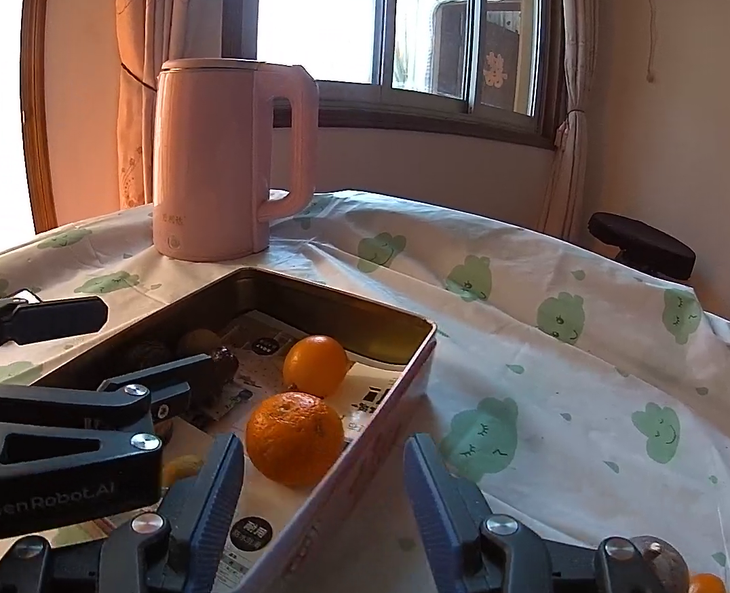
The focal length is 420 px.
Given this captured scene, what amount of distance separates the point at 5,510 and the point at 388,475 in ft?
0.56

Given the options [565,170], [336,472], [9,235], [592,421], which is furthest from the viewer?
[565,170]

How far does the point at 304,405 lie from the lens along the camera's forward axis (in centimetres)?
18.2

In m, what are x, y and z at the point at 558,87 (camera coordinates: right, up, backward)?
(1.074, 1.147, -1.894)

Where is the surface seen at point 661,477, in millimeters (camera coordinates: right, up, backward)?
(191, -106, -195)

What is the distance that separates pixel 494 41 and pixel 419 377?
204.6 centimetres

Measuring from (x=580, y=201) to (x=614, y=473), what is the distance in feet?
7.45

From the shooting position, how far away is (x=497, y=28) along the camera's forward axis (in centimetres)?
166.6

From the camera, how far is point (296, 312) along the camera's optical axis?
0.965 feet

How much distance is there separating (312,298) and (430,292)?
5.02 inches

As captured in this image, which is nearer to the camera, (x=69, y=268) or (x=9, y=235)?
(x=69, y=268)

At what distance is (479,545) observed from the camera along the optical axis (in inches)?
2.81

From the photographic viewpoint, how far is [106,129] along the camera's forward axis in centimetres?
84.2

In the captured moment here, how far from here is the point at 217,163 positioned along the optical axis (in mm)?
381

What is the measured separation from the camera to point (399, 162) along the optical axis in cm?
148.4

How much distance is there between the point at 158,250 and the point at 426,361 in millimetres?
341

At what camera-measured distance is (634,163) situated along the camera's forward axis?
1.95m

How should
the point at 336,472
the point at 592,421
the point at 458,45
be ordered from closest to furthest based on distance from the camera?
the point at 336,472, the point at 592,421, the point at 458,45

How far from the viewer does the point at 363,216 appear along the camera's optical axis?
445 millimetres

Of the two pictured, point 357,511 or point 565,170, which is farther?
point 565,170

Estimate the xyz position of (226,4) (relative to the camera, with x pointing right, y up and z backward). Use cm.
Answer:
(-34.9, 81.7, -89.3)

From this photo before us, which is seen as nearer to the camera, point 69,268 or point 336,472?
point 336,472

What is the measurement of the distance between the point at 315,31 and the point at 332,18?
8.7 centimetres
